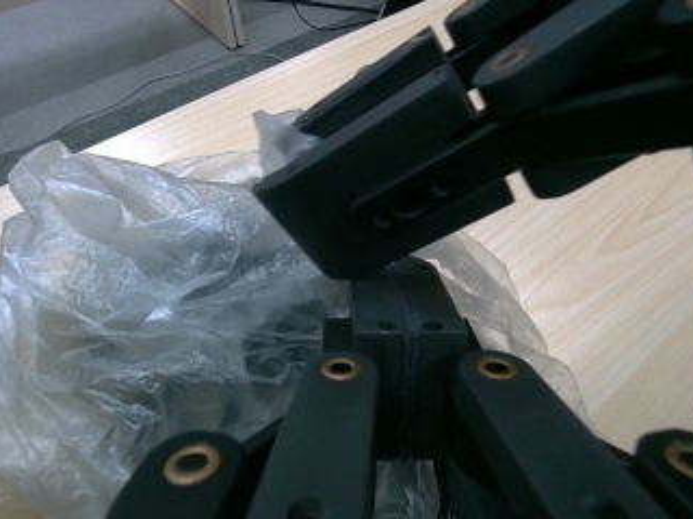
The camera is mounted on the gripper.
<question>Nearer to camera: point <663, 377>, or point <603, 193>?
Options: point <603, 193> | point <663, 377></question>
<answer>point <663, 377></answer>
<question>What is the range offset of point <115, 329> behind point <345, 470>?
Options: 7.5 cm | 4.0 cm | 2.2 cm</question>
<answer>7.5 cm</answer>
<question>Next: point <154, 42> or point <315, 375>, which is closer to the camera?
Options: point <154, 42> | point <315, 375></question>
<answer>point <315, 375></answer>
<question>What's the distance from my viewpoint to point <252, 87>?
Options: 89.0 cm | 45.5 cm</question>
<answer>45.5 cm</answer>
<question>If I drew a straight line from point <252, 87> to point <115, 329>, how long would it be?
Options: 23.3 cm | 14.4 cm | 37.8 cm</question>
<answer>37.8 cm</answer>
